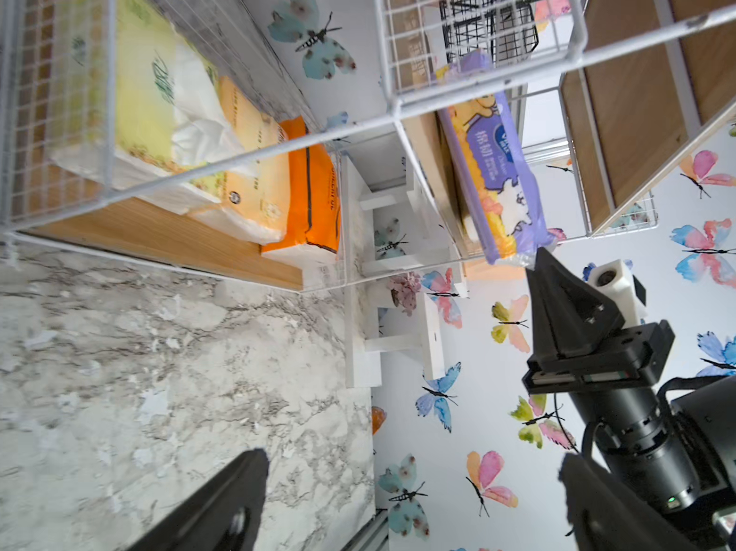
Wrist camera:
Operator: Starting at the pale yellow-green pack at (152, 98) in the picture, which direction, right or left, leads horizontally to the bright orange pack at (313, 195)?
Robot: right
Operator: Which side of the pale yellow-green pack at (152, 98), right or left from the camera's view, is farther from the peach-orange pack at (264, 193) for a hand to reach in?
Robot: left
Operator: With equal real widths, which would appear wider in the image: the peach-orange pack at (264, 193) or the pale yellow-green pack at (152, 98)?
Robot: the pale yellow-green pack
Operator: When a scanner sweeps this picture from top to bottom, does it reach the pale yellow-green pack at (152, 98) later than the peach-orange pack at (264, 193)?
Robot: no
